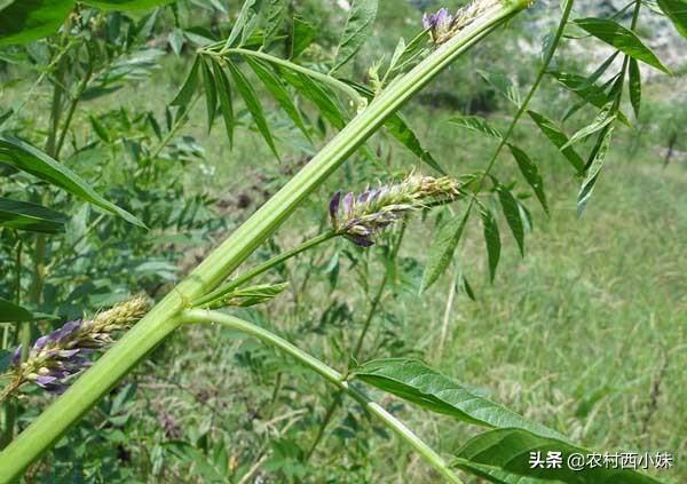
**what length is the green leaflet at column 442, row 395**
4.9 cm

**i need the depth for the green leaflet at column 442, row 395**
25.6 cm

